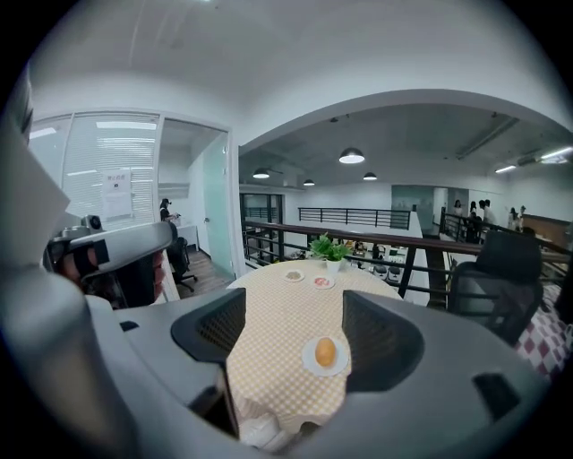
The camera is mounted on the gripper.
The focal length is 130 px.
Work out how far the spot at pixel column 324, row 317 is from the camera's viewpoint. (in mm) Estimated at 524mm.
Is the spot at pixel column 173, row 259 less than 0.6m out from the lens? no
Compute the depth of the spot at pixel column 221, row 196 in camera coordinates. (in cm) Its depth is about 187.6cm.
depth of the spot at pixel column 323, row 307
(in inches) It's about 23.3in away.
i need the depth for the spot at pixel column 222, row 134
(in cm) 169.3cm, roughly.
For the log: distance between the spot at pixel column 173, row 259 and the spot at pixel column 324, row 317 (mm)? Estimated: 1979mm.
